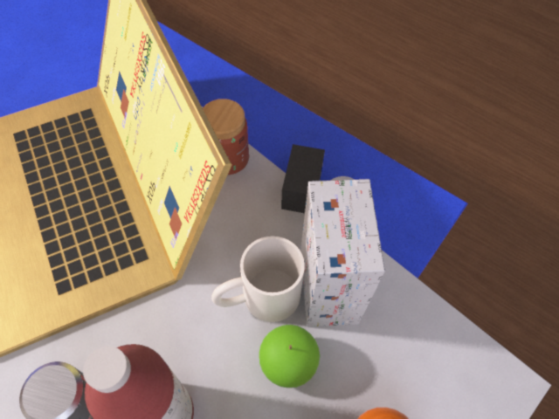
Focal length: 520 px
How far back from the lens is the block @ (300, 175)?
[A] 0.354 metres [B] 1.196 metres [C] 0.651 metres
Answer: C
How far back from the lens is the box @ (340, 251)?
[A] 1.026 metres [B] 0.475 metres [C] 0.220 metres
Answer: B
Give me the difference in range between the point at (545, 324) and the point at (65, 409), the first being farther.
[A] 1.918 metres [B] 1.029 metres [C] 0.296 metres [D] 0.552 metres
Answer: B
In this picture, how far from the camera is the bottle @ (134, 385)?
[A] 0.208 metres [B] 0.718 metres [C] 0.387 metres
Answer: C
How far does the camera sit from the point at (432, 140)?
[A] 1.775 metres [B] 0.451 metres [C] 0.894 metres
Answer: A
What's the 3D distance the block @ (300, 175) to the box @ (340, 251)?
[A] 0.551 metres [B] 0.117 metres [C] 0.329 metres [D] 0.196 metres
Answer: D
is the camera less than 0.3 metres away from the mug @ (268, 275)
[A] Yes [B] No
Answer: B
